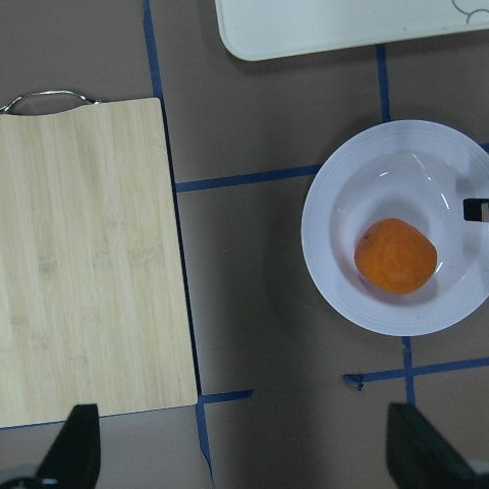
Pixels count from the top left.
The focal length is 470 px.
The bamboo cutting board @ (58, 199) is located 393 millimetres from the end effector's fingertips.
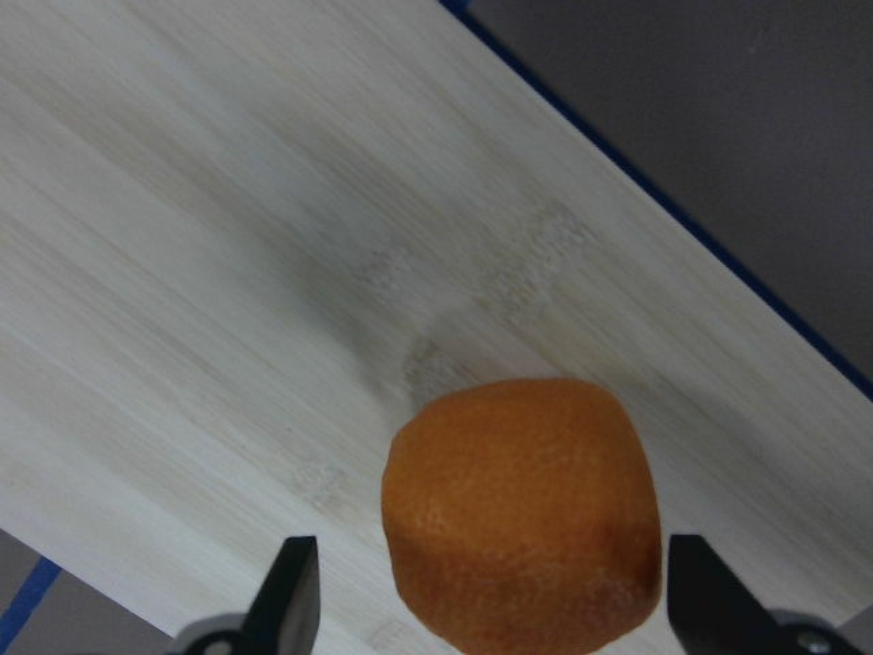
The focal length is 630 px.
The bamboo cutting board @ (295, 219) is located 105 millimetres from the end effector's fingertips.
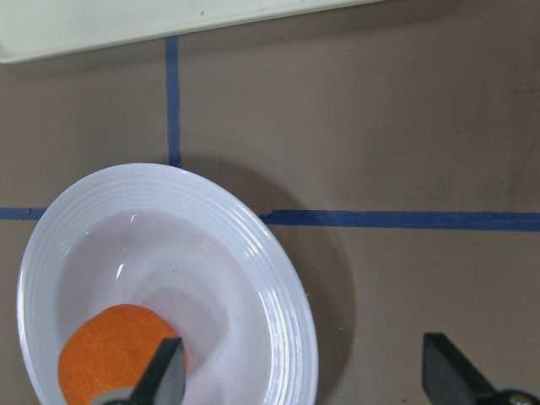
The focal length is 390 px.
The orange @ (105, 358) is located 134 millimetres from the end effector's fingertips.
